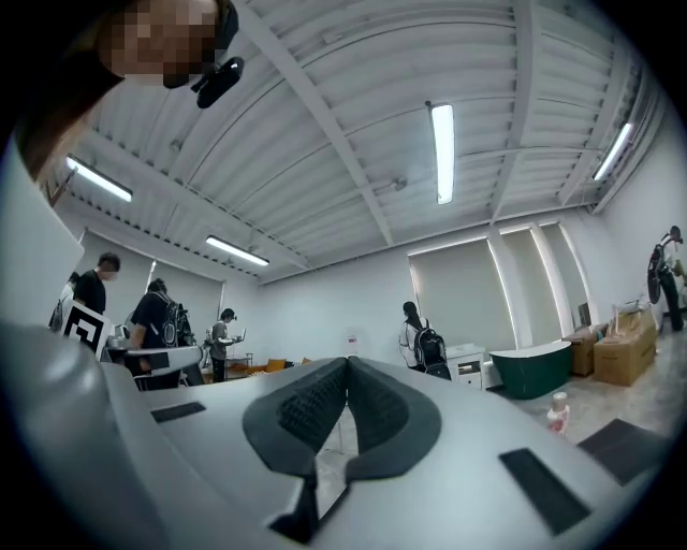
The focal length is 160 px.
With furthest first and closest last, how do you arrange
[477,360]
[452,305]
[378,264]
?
[378,264] → [452,305] → [477,360]

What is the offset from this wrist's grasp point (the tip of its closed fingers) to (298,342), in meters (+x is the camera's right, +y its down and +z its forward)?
(-1.156, 1.662, 3.746)

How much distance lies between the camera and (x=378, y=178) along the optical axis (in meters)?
2.01

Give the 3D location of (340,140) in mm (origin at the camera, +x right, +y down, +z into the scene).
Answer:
(-41, -1357, 1361)

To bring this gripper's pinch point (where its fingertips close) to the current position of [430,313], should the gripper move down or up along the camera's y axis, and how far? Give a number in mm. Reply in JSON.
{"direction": "down", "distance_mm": 677}

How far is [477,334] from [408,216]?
251.0cm

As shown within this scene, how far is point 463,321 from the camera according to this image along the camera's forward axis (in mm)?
2528

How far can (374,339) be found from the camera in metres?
3.07

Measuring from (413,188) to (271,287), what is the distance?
462.9 cm

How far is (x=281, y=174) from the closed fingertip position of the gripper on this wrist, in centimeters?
234.5

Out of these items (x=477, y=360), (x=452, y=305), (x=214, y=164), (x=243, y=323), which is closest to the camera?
(x=214, y=164)

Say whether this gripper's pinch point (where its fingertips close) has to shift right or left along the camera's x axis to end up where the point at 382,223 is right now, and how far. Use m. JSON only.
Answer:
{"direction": "right", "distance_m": 0.649}

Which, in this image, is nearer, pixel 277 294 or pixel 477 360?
pixel 477 360

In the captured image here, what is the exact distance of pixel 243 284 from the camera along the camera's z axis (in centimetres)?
453.9

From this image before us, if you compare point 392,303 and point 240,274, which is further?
point 240,274

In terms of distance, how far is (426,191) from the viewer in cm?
221.1

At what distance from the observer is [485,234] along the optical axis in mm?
2631

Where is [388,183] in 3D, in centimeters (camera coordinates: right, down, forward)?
(59.2, -125.4, 201.2)

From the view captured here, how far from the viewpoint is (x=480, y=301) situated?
246.2 centimetres

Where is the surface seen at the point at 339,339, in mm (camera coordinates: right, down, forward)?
(-111, 1432, 3395)

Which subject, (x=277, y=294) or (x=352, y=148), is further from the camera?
(x=277, y=294)

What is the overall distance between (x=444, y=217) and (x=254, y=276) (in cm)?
550.6

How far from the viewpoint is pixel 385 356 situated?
286.3 centimetres

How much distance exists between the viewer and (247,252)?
2802 millimetres

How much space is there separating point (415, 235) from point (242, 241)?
361.3 cm

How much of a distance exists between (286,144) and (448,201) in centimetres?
215.2

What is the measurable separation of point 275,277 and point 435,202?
175.29 inches
